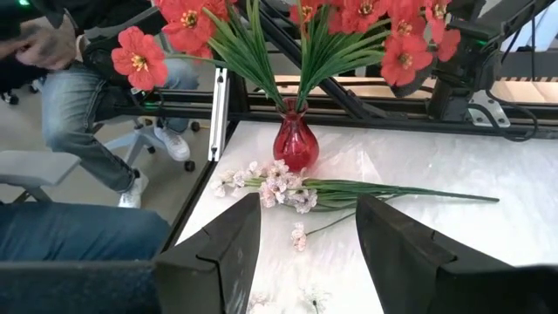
Can you tell if the surface at x=512, y=228 is closer to the camera than the surface at x=296, y=55?
Yes.
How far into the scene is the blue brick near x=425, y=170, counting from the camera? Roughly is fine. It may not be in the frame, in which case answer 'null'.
null
The surface at x=289, y=183 farther than the surface at x=214, y=229 by? Roughly is fine.
11 inches.
Of the white blossom spray near x=279, y=185 and the surface at x=372, y=259, which sits deeper in the scene? It may not be in the frame, in which case answer 'null'.
The white blossom spray near x=279, y=185.
